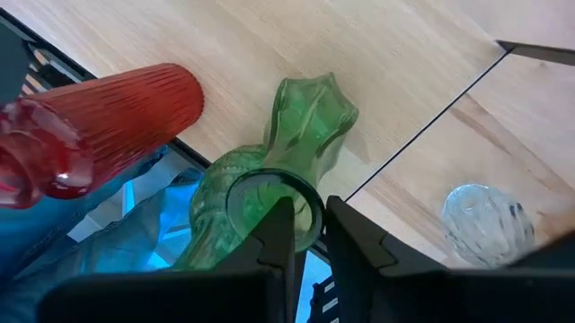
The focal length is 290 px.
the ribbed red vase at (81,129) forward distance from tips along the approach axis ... 0.028 meters
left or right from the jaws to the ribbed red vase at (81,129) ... left
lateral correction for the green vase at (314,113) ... 0.003 meters right
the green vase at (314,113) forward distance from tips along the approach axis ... 0.046 meters
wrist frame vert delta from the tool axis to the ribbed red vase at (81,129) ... 0.023 meters up
